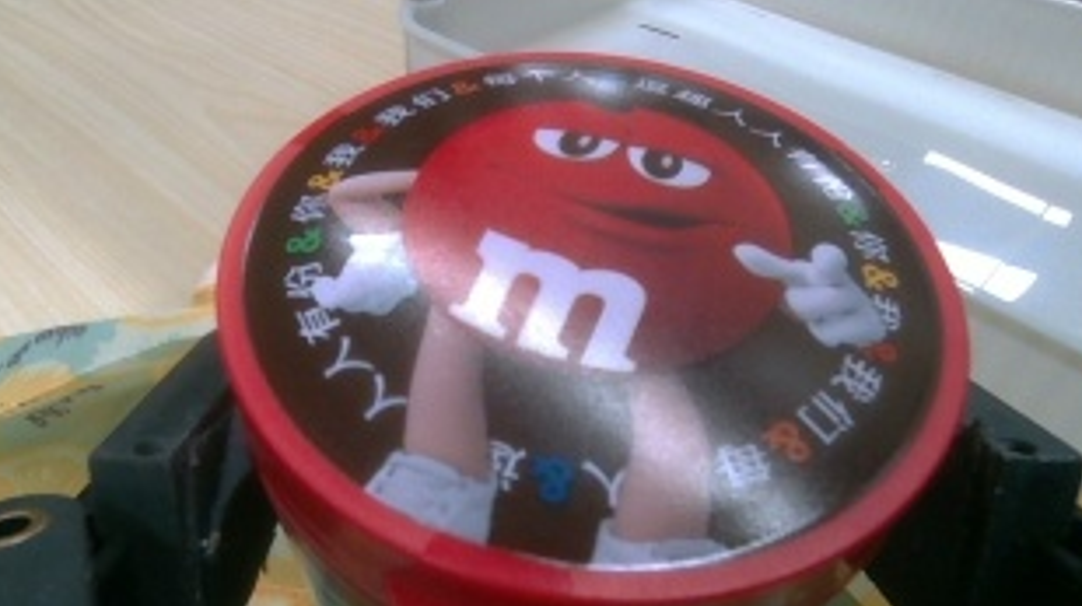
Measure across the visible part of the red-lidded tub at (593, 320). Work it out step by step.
True size ≈ 6.0 cm
Opposite edges: (236, 387), (964, 387)
Size in the image = 964 - 236 = 728 px
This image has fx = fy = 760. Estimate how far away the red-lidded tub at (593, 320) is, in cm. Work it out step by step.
Depth = focal length × true size / size in the image = 760 × 6.0 / 728 = 6.3 cm
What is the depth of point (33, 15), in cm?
44.9
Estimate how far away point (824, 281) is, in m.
0.070
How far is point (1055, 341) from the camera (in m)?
0.158
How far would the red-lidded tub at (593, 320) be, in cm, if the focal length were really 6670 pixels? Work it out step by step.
Depth = focal length × true size / size in the image = 6670 × 6.0 / 728 = 55.0 cm
